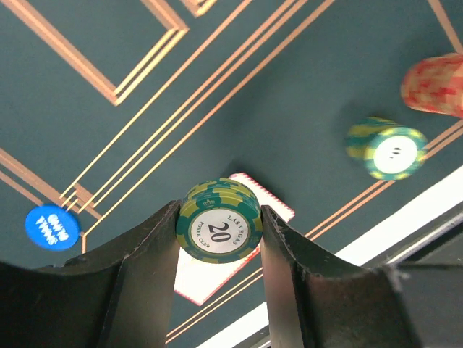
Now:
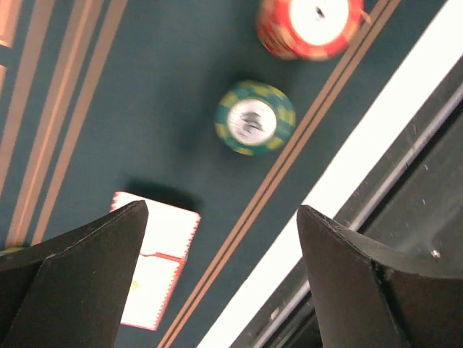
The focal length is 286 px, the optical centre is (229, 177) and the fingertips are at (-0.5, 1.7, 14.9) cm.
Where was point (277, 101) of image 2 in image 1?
[419, 144]
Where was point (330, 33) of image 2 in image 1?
out of view
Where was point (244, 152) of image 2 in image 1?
[376, 176]
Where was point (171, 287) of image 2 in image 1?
[233, 273]
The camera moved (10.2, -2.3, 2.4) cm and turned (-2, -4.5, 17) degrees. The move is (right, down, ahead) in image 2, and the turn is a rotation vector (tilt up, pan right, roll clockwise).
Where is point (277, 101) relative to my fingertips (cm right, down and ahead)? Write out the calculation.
Match in image 1: (419, 144)
Lens distortion: small
Corrected for the turn = (419, 144) rotated by (2, 4.5, -17) degrees = (434, 71)
Parallax in x = 434 - 277 = 157 px
Pixels from centre = 434 - 229 = 205 px
Depth = (focal length * move right - pixels from centre * move ahead) / parallax = (286 * 10.2 - 205 * 2.4) / 157 = (2917.2 - 492) / 157 = 2425.2 / 157 = 15.4 cm
Right of the camera = (x - centre x) * depth / focal length = (277 - 229) * 15.4 / 286 = 2.6 cm
Down from the camera = (y - centre y) * depth / focal length = (101 - 177) * 15.4 / 286 = -4.1 cm
From the fingertips = (right, down, depth) - fingertips = (2.6, -4.1, 15.4) - (-0.5, 1.7, 14.9) = (3.1, -5.8, 0.5) cm
Would closing now pinch that exact spot? no
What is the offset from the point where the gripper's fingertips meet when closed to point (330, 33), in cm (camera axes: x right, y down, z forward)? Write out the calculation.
Match in image 1: out of view, so can't triangulate
Estimated depth ~ 13.4 cm
Right of the camera = (x - centre x) * depth / focal length = (330 - 229) * 13.4 / 286 = 4.7 cm
Down from the camera = (y - centre y) * depth / focal length = (33 - 177) * 13.4 / 286 = -6.7 cm
From the fingertips = (right, down, depth) - fingertips = (4.7, -6.7, 13.4) - (-0.5, 1.7, 14.9) = (5.2, -8.4, -1.5) cm
Would closing now pinch that exact spot? no
